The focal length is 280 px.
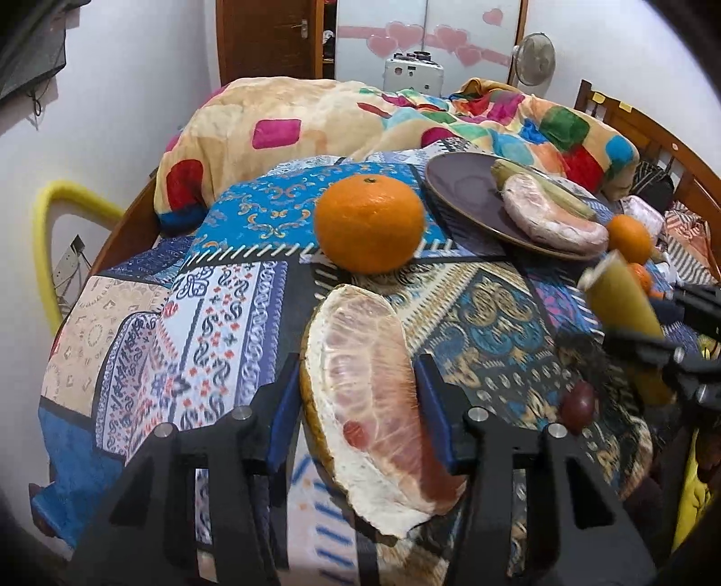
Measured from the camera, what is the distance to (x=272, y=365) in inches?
4.94

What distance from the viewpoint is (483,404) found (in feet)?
0.370

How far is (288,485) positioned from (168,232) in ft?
1.868

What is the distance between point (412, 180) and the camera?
0.254m

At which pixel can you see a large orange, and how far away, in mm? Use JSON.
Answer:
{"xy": [369, 223], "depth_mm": 133}

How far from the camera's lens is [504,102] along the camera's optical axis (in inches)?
27.03

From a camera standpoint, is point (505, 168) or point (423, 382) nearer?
point (423, 382)

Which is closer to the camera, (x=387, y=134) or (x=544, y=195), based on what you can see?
(x=544, y=195)

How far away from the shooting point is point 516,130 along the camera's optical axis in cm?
64.9

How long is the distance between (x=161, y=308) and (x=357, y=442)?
29.1 centimetres

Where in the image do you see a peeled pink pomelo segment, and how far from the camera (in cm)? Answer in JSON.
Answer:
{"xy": [361, 396], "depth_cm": 9.6}

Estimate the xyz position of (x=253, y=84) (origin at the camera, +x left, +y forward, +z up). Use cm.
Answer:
(26.7, 50.5, 50.9)

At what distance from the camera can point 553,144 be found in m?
0.523

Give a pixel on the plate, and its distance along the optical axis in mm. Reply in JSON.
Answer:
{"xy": [459, 194], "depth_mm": 228}

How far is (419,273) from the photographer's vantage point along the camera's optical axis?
0.171m

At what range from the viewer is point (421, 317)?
5.84 inches

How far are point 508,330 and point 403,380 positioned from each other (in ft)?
0.254

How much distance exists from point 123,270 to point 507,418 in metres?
0.461

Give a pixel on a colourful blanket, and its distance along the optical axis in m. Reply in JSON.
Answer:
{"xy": [315, 117], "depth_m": 0.457}

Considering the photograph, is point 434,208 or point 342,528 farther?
point 434,208

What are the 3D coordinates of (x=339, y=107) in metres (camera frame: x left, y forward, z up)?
(0.047, 0.480, 0.376)
